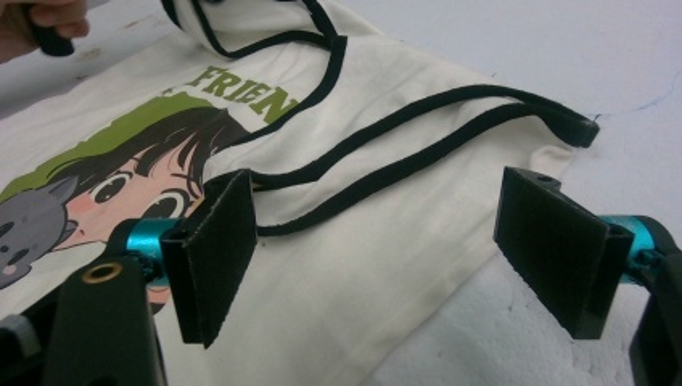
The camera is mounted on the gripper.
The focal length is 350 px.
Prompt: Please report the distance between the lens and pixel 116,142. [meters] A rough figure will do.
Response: Close to 0.22 meters.

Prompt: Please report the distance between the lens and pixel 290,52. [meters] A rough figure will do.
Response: Close to 0.26 meters.

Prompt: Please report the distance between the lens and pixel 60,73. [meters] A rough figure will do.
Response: Close to 0.33 meters.

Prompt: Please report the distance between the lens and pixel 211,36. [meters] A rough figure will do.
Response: Close to 0.27 meters.

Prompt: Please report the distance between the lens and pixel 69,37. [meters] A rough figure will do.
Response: Close to 0.29 meters.

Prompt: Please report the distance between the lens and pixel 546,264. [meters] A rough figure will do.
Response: Close to 0.08 meters.

